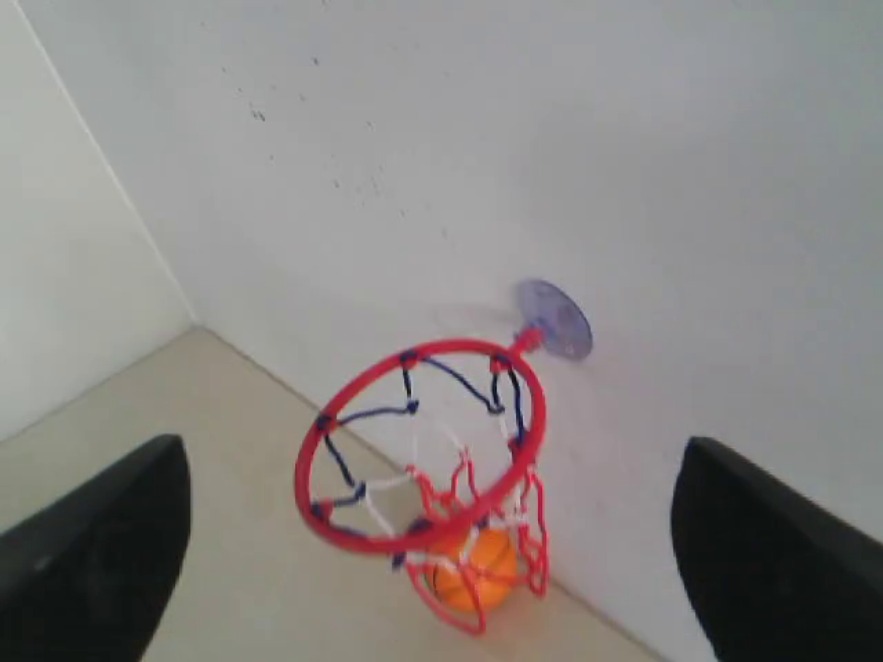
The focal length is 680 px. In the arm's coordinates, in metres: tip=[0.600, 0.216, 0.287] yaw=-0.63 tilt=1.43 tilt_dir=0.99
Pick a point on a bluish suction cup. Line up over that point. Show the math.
Bluish suction cup: at (555, 322)
Spot straight below the gripper: below the picture
Offset right in the picture ≈ 0.030 m
Offset up in the picture ≈ 0.147 m
Picture right, in the arm's axes = (cos(yaw), sin(yaw)) = (cos(-0.63), sin(-0.63)) = (0.808, -0.589)
Picture up, in the arm's axes = (-sin(yaw), cos(yaw)) = (0.589, 0.808)
Move = offset right · picture right + offset up · picture up = 0.030 · (0.808, -0.589) + 0.147 · (0.589, 0.808) = (0.111, 0.101) m
Target = tip + move = (0.600, 0.216) + (0.111, 0.101) = (0.711, 0.317) m
Length of the move = √(0.111² + 0.101²) = 0.150 m
Lined up before the move (within 0.02 m)? 0.150 ≥ 0.02, so no
